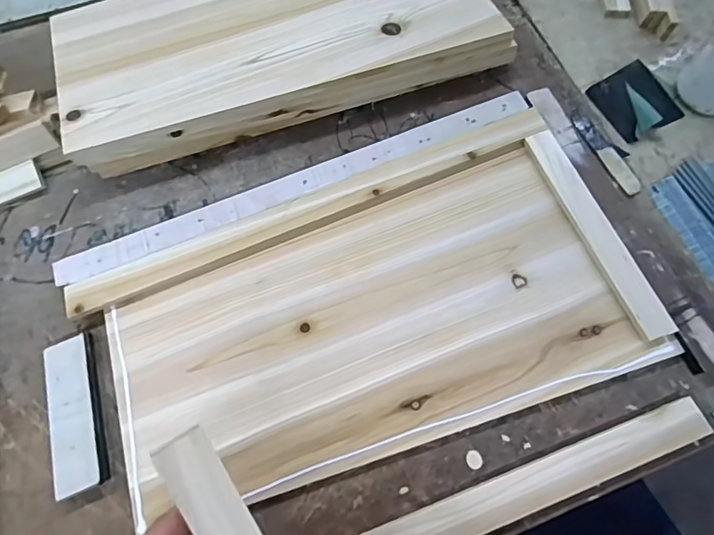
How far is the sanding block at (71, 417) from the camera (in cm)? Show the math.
Endpoints: (69, 338), (83, 495)
Real size ≈ 12.1 cm
Size in the image = √((83 - 69)² + (495 - 338)²) = 158 px
Focal length ≈ 500 px
Distance = focal length × real size / size in the image = 500 × 12.1 / 158 = 38.3 cm
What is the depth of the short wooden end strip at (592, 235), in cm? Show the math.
Endpoints: (533, 134), (664, 339)
Real size ≈ 21.4 cm
Size in the image = √((664 - 533)² + (339 - 134)²) = 243 px
Distance = focal length × real size / size in the image = 500 × 21.4 / 243 = 44.0 cm
